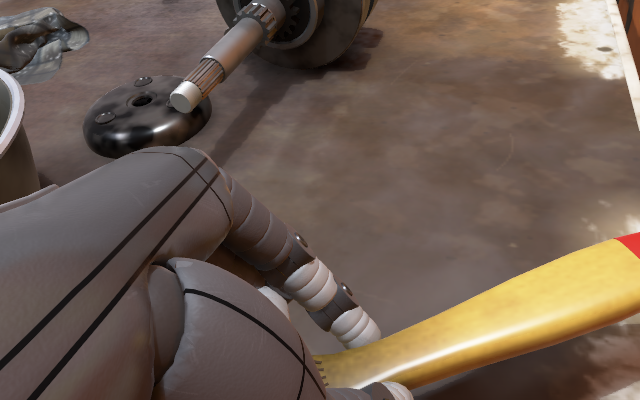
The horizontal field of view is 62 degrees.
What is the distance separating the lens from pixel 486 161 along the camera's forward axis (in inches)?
10.54

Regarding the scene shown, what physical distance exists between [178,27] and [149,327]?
0.42 meters

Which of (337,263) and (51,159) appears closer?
(337,263)

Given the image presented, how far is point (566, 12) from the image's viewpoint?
0.38 metres

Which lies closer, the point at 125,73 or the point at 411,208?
the point at 411,208

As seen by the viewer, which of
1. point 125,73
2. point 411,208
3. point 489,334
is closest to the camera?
point 489,334

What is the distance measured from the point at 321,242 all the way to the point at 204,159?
0.429ft

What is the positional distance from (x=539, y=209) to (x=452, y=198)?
0.04 meters

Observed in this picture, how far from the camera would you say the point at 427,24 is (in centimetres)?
39.4

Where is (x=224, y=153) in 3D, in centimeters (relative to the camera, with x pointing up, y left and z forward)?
(2.6, 5.4, 30.1)

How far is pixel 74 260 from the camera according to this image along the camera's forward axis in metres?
0.07

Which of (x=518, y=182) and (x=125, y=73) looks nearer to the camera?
(x=518, y=182)

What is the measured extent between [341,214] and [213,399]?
0.18 meters

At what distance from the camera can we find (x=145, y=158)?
10.2 cm

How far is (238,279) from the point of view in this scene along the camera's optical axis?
86 mm

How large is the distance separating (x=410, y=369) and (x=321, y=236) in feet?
0.35

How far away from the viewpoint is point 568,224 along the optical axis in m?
0.23

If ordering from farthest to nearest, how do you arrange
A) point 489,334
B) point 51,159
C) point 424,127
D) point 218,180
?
point 51,159
point 424,127
point 489,334
point 218,180

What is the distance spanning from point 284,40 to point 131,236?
279 mm

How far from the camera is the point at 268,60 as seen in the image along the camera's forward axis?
14.48 inches

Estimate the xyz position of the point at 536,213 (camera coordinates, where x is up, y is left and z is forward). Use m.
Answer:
(-0.006, -0.097, 0.237)

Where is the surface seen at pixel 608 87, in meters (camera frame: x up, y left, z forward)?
(0.064, -0.165, 0.304)

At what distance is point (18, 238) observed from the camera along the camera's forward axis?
6.3 cm
